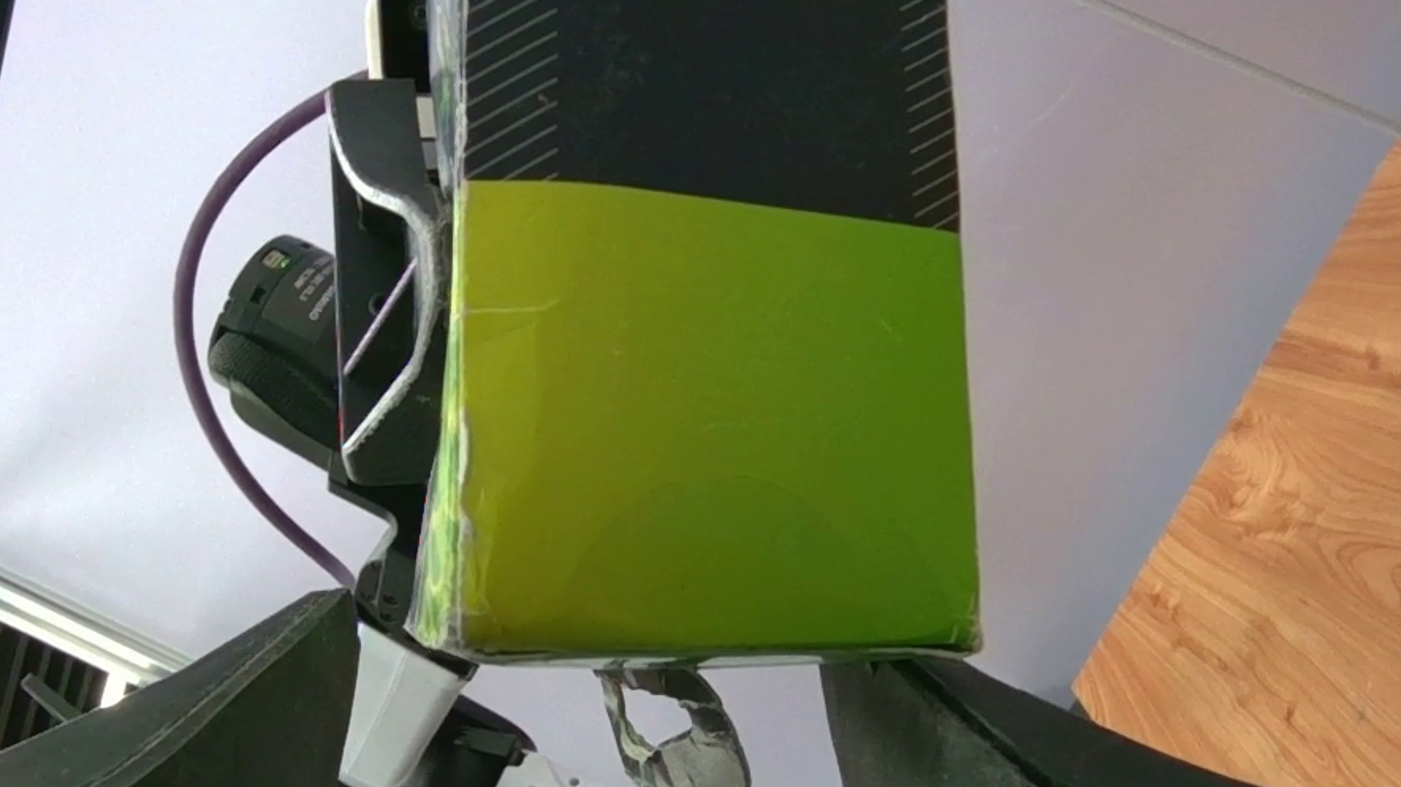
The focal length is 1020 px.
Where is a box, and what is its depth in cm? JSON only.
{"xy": [703, 507], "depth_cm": 9.6}
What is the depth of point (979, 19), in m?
0.672
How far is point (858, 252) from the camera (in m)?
0.103
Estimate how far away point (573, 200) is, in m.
0.098
